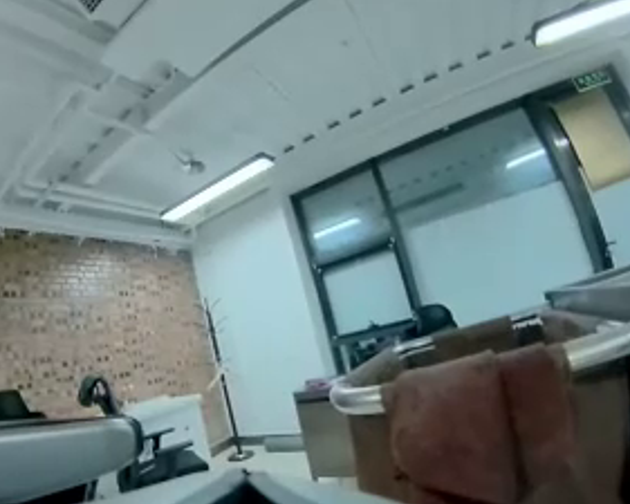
With the point at column 173, row 446 set to zero depth, the point at column 415, row 164 sits at 1.68 metres.
The distance from the camera to the point at column 90, row 285 is 2.69 metres.
The estimated depth of the point at column 200, row 84 from the camera is 1.97 metres.
